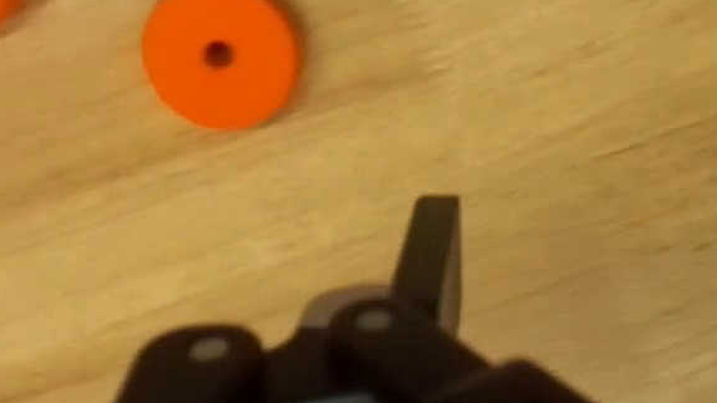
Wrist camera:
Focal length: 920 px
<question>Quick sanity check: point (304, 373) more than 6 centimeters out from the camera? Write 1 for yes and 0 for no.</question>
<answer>1</answer>
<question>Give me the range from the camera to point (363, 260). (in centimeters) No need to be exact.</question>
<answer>roughly 25 centimeters</answer>
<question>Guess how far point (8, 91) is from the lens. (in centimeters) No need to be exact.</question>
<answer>roughly 24 centimeters</answer>
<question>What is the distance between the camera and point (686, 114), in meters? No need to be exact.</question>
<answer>roughly 0.24 meters</answer>
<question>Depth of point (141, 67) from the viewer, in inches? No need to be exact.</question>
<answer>roughly 9 inches</answer>
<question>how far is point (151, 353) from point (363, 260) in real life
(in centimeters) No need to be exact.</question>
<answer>roughly 14 centimeters</answer>
